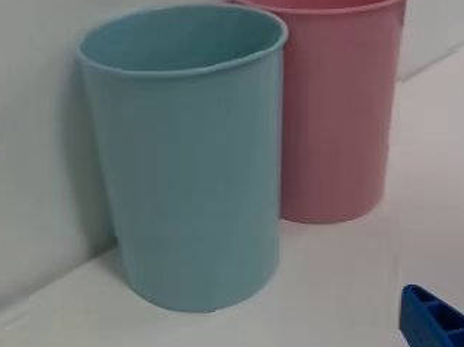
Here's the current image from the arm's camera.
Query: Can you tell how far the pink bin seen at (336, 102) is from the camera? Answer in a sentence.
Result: Along the camera's viewing axis, the pink bin seen at (336, 102) is 20.1 inches out.
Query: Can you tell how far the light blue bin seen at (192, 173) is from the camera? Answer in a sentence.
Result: Along the camera's viewing axis, the light blue bin seen at (192, 173) is 16.6 inches out.
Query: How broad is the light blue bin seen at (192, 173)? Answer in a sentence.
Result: The light blue bin seen at (192, 173) is roughly 5.8 inches across.
